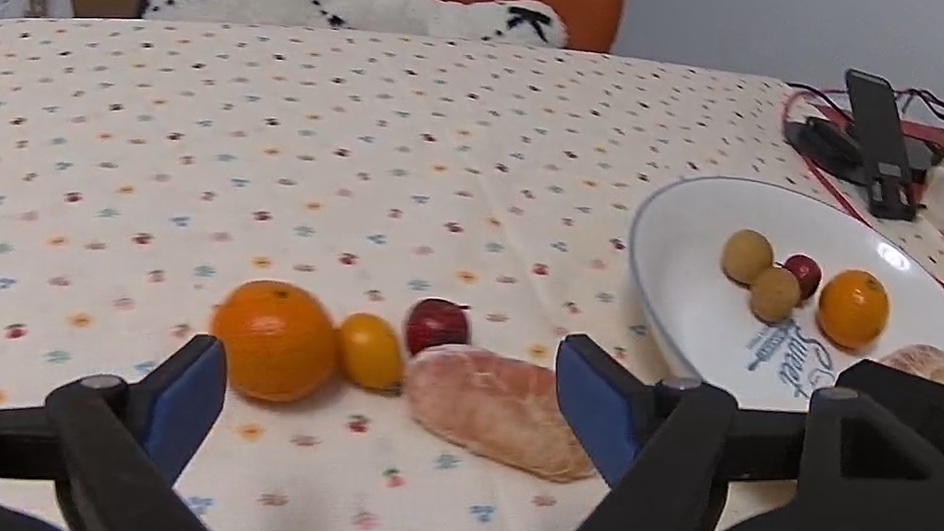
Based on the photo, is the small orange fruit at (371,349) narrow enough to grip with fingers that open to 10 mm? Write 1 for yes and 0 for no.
0
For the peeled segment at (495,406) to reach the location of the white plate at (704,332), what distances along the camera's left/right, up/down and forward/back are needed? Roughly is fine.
right by 105 mm, then up by 8 mm, then forward by 63 mm
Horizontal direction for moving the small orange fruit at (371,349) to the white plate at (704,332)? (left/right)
right
